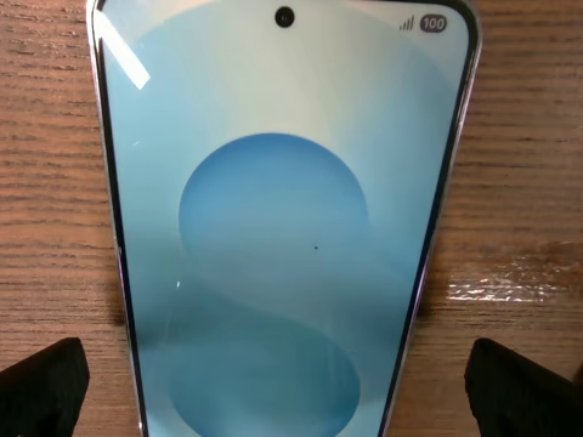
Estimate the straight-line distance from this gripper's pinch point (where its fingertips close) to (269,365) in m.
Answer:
0.013

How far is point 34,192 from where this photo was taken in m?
0.090

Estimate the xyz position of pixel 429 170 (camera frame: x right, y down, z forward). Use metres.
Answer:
(0.030, -0.010, 0.086)

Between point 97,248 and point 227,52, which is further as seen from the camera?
point 97,248

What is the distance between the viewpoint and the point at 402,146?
83 millimetres

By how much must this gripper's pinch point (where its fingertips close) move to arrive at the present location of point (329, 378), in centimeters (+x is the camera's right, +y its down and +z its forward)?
(1.4, 1.0, 1.3)

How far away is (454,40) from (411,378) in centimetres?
9.0

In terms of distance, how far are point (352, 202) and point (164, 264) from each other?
1.83 inches

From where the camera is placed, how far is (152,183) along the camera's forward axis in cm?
8.5

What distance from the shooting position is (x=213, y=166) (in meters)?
0.084

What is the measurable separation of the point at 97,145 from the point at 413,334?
9.3 centimetres

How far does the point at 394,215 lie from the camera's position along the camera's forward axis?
3.51 inches

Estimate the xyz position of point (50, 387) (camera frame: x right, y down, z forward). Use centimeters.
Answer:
(-4.9, 3.4, 7.8)

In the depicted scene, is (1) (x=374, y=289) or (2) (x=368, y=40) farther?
(1) (x=374, y=289)

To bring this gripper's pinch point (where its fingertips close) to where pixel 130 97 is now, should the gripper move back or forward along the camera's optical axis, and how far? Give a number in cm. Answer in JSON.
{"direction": "back", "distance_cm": 1.7}

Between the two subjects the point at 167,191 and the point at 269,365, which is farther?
the point at 269,365

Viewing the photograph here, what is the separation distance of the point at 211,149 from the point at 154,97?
15 mm

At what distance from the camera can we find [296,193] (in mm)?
86

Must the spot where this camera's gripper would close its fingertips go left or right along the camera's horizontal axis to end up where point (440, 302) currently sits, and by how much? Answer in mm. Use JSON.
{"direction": "right", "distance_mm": 43}

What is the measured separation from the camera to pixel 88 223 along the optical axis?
0.094m

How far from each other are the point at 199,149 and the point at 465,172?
0.060 m

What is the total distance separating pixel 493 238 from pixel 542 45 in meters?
0.044

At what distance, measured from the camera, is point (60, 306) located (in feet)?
0.338

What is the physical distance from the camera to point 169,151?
3.24 inches

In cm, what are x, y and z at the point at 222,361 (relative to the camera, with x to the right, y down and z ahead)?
(-1.8, 3.8, 10.5)
